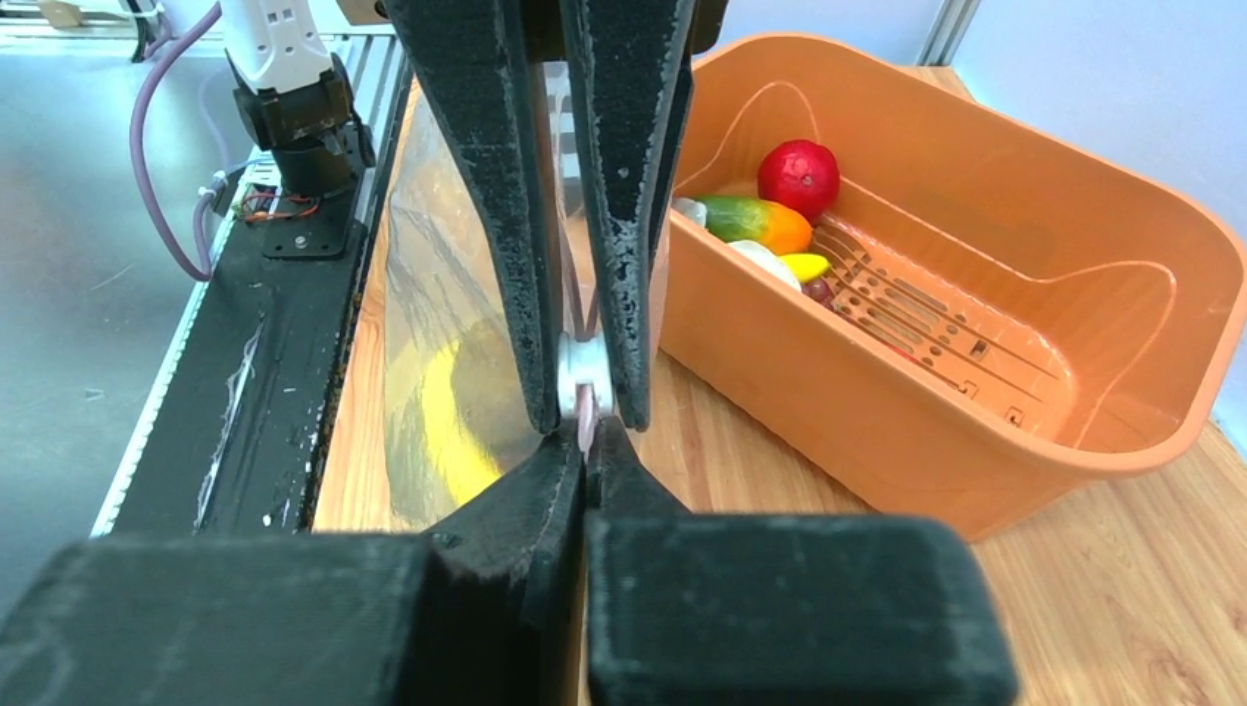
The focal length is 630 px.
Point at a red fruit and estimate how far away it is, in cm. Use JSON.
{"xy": [799, 172], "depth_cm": 53.7}
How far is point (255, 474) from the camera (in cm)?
44.0
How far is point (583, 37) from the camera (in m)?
0.080
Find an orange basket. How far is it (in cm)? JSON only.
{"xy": [1002, 375], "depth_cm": 50.3}
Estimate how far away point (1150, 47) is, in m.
0.585
